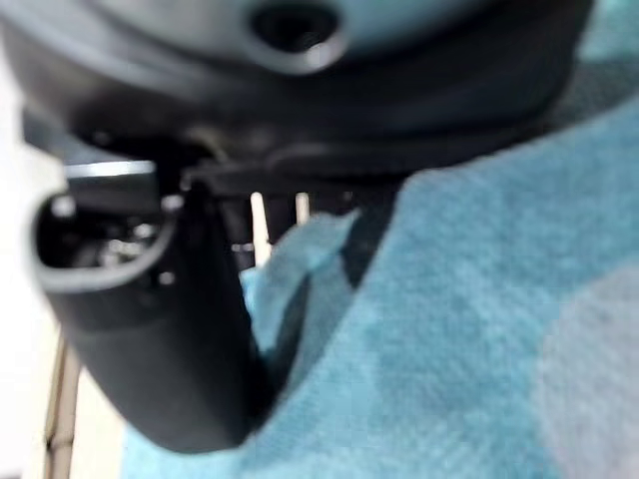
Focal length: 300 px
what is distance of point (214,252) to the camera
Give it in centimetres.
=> roughly 7.6 cm
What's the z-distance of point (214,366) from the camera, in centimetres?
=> roughly 8.3 cm
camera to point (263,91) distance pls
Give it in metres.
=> roughly 0.050 m
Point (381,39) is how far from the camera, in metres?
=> roughly 0.044 m
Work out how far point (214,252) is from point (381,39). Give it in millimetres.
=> roughly 57 mm
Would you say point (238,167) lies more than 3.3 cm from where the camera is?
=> yep
